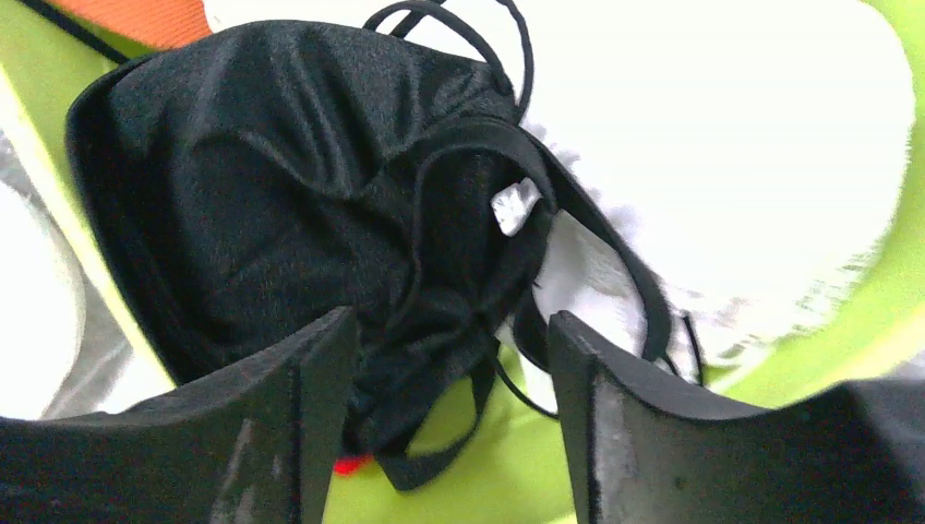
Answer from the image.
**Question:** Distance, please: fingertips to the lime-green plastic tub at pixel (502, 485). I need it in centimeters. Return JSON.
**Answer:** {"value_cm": 7}

